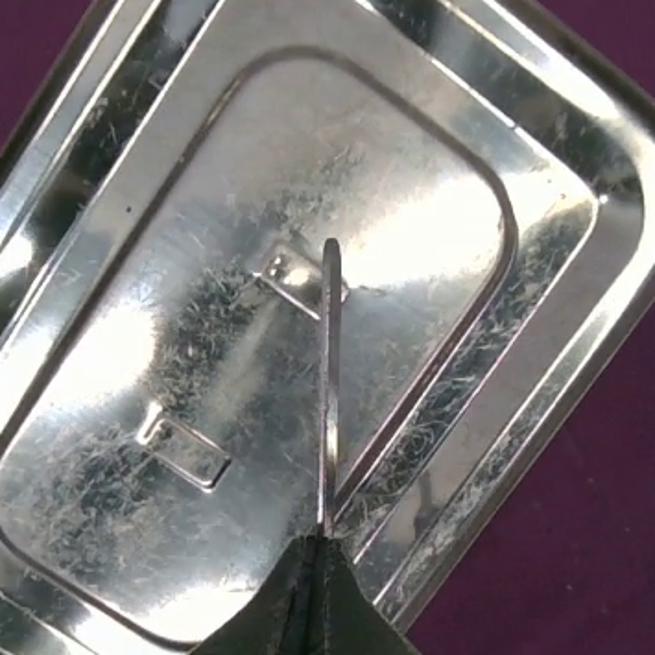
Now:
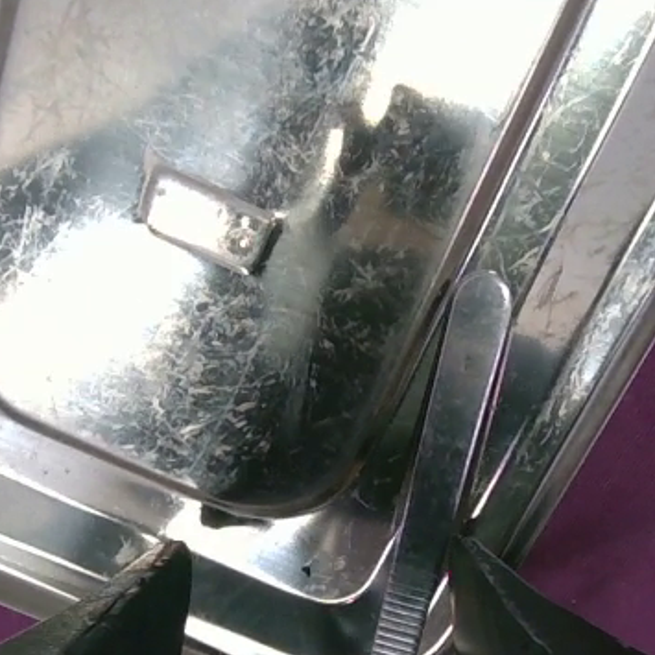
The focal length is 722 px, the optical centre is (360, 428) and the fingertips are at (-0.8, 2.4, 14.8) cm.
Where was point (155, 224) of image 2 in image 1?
[151, 446]
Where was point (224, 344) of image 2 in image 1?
[178, 528]
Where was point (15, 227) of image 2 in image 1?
[55, 429]
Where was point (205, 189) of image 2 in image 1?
[188, 432]
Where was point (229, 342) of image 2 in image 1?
[182, 528]
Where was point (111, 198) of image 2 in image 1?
[126, 425]
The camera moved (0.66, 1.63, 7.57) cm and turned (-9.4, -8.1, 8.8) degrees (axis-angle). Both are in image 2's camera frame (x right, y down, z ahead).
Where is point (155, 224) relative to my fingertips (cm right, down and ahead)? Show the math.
Same point in image 1: (151, 446)
Lens distortion: small
Without the rotation = (151, 446) rotated by (9.4, 8.1, -8.8) degrees = (253, 352)
Shift in y = 352 - 224 = 128 px
Pixels from centre = 352 - 428 = -76 px
Depth = (focal length * move down - pixels from centre * move ahead) / shift = (722 * 1.63 - (-76) * 7.57) / 128 = (1176.86 - (-575.32)) / 128 = 1752.18 / 128 = 13.7 cm
Right of the camera = (x - centre x) * depth / focal length = (155 - 360) * 13.7 / 722 = -3.9 cm
Down from the camera = (y - centre y) * depth / focal length = (224 - 428) * 13.7 / 722 = -3.9 cm
Offset = (right, down, depth) - fingertips = (-3.9, -3.9, 13.7) - (-0.8, 2.4, 14.8) = (-3.1, -6.3, -1.1) cm
Would the fingertips close on that exact spot? no
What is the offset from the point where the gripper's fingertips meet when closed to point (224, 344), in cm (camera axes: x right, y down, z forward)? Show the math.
Same point in image 1: (178, 528)
Lens distortion: small
Without the rotation = (178, 528) rotated by (9.4, 8.1, -8.8) degrees = (293, 426)
Shift in y = 426 - 344 = 82 px
Pixels from centre = 426 - 428 = -2 px
Depth = (focal length * move down - pixels from centre * move ahead) / shift = (722 * 1.63 - (-2) * 7.57) / 82 = (1176.86 - (-15.14)) / 82 = 1192 / 82 = 14.5 cm
Right of the camera = (x - centre x) * depth / focal length = (224 - 360) * 14.5 / 722 = -2.7 cm
Down from the camera = (y - centre y) * depth / focal length = (344 - 428) * 14.5 / 722 = -1.7 cm
Offset = (right, down, depth) - fingertips = (-2.7, -1.7, 14.5) - (-0.8, 2.4, 14.8) = (-1.9, -4.1, -0.3) cm
Would the fingertips close on that exact spot? no
